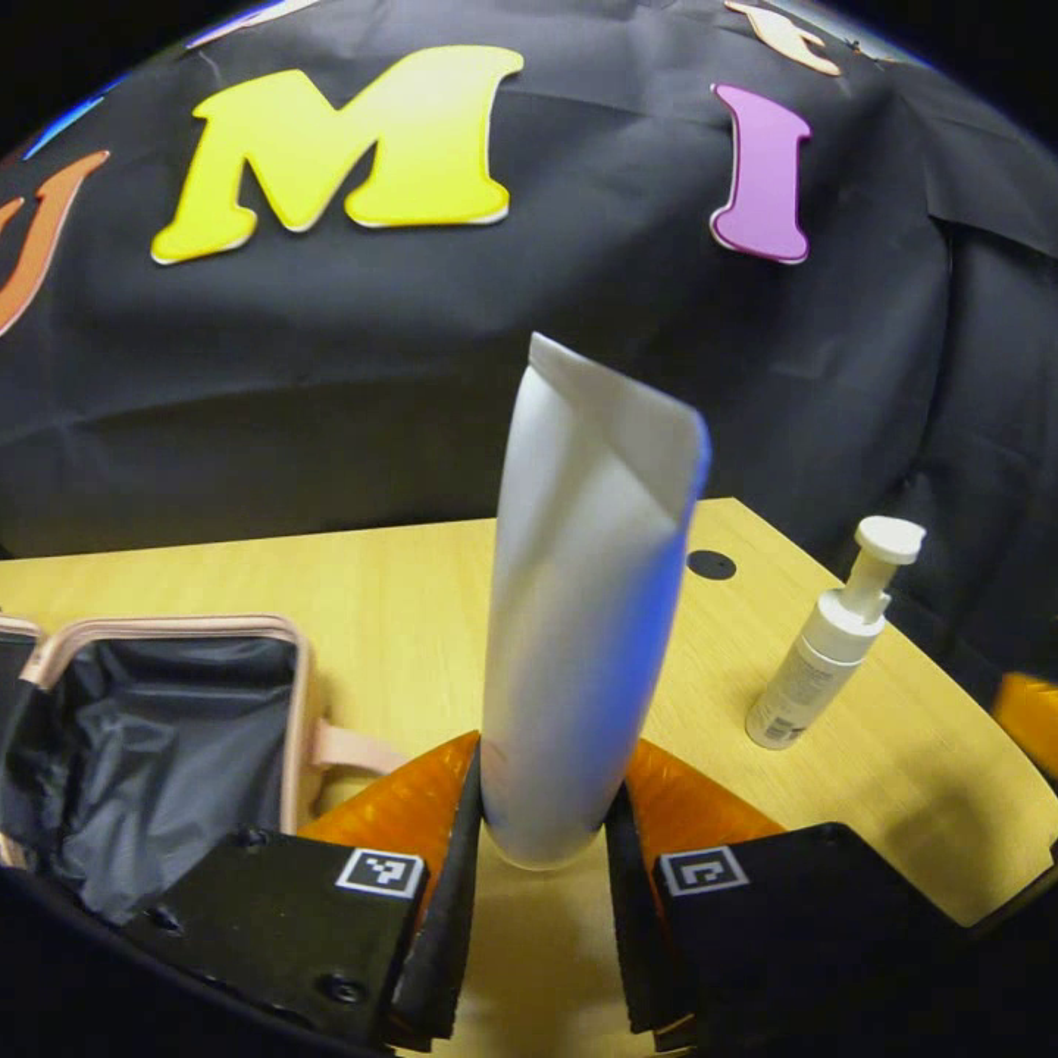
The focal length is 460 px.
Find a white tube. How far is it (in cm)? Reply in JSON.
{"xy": [578, 603], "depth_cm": 7.5}
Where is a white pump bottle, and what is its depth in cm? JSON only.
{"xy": [828, 645], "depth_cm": 20.7}
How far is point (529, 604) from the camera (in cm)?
8.2
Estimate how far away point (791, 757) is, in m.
0.25
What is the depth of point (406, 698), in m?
0.29
